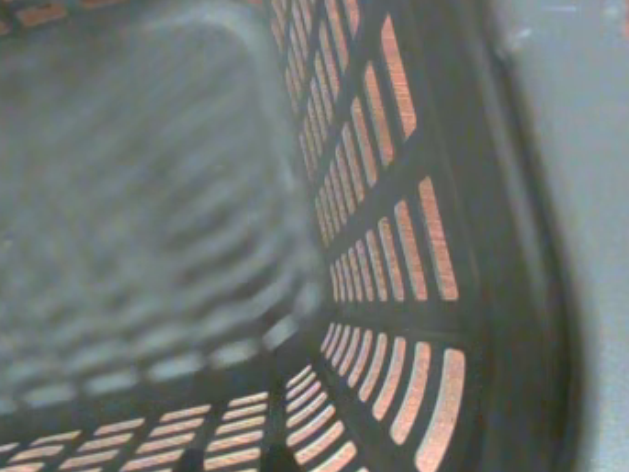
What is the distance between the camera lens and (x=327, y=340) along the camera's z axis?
0.314m

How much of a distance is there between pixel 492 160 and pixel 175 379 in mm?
273

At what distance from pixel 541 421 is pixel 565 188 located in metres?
0.032

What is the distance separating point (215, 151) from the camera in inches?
13.35

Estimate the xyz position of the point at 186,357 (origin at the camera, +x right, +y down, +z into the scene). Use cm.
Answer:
(-7.2, 6.8, 32.7)

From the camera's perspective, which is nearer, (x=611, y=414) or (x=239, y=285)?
(x=611, y=414)

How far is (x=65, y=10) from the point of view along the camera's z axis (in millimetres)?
326

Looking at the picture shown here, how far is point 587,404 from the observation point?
7.8 centimetres

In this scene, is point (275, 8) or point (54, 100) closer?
point (275, 8)

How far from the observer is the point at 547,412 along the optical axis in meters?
0.083

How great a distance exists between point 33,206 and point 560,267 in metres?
0.323

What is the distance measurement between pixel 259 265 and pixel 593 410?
26.2 cm

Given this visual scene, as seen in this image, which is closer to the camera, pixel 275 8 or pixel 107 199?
pixel 275 8

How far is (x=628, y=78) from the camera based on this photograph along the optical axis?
0.083 meters

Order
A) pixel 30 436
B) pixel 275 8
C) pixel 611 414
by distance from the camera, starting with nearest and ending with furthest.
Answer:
pixel 611 414, pixel 275 8, pixel 30 436

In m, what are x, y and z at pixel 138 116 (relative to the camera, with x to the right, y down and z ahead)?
(-0.103, -0.070, 0.341)

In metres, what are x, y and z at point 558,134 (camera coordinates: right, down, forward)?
(0.031, -0.013, 0.082)

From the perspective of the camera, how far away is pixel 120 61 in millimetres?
344

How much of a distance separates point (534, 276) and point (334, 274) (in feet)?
0.707

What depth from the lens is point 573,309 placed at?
0.080 metres

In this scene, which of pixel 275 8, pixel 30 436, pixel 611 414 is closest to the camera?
pixel 611 414

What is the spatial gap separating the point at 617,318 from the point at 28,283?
32.6 cm

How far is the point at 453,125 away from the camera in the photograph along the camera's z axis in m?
0.103
